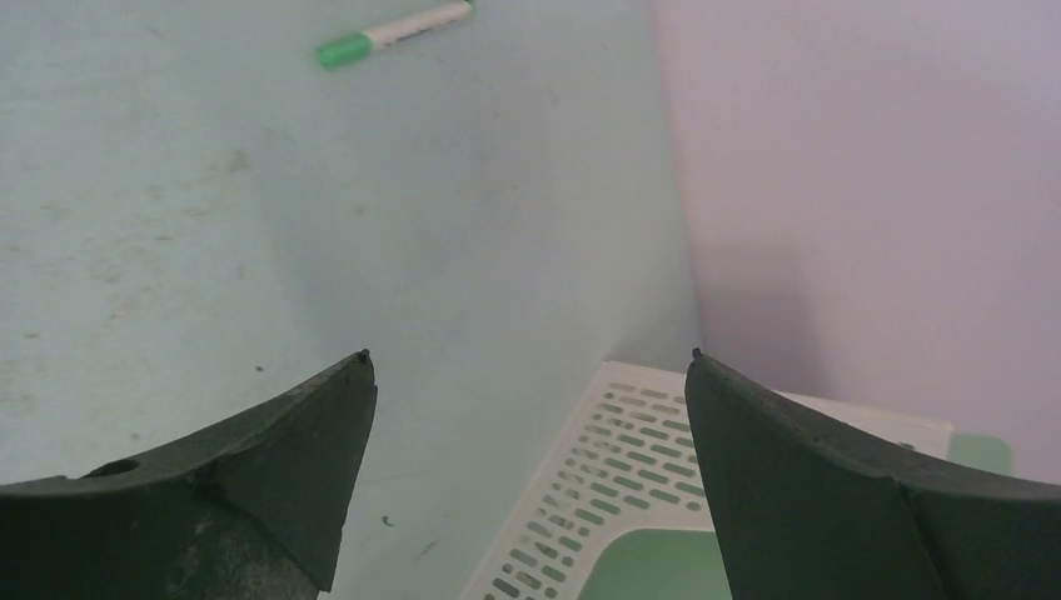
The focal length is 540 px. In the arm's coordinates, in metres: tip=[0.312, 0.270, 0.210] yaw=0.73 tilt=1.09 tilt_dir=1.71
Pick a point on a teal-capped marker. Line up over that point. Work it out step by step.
Teal-capped marker: pixel (344, 50)
Spot straight below the gripper: (256, 314)
Offset right in the picture ≈ 0.049 m
Offset up in the picture ≈ 0.148 m
Picture right, in the arm's axes = (cos(yaw), sin(yaw)) = (cos(0.73), sin(0.73)) = (0.745, 0.667)
Picture up, in the arm's axes = (-sin(yaw), cos(yaw)) = (-0.667, 0.745)
Move = offset right × picture right + offset up × picture up = 0.049 × (0.745, 0.667) + 0.148 × (-0.667, 0.745) = (-0.062, 0.143) m
Target = tip + move = (0.312, 0.270) + (-0.062, 0.143) = (0.250, 0.413) m
Length of the move = √((-0.062)² + 0.143²) = 0.156 m
Already lined up (within 0.02 m)? 0.156 ≥ 0.02, so no
